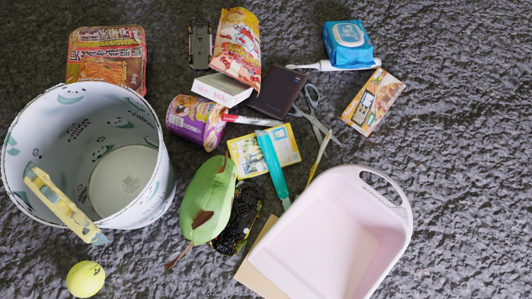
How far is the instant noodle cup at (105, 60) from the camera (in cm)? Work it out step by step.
Edge pixels: (66, 60), (146, 60)
Physical size across the line of sight ≈ 17.3 cm
Size in pixels = 146 − 66 = 80 px
Focal length ≈ 380 px
Depth = focal length × physical size / size in pixels = 380 × 17.3 / 80 = 82.2 cm
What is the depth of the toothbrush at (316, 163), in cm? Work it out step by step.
Edge pixels: (330, 129), (304, 190)
Physical size across the line of sight ≈ 14.1 cm
Size in pixels = √((330 − 304)² + (190 − 129)²) = 66 px
Depth = focal length × physical size / size in pixels = 380 × 14.1 / 66 = 81.2 cm
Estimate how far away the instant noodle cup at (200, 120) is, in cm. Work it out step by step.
Edge pixels: (169, 105), (223, 133)
Physical size across the line of sight ≈ 12.5 cm
Size in pixels = √((223 − 169)² + (133 − 105)²) = 61 px
Depth = focal length × physical size / size in pixels = 380 × 12.5 / 61 = 77.9 cm
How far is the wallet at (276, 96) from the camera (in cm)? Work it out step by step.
Edge pixels: (289, 69), (263, 113)
Physical size across the line of sight ≈ 11.5 cm
Size in pixels = √((289 − 263)² + (113 − 69)²) = 51 px
Depth = focal length × physical size / size in pixels = 380 × 11.5 / 51 = 85.7 cm
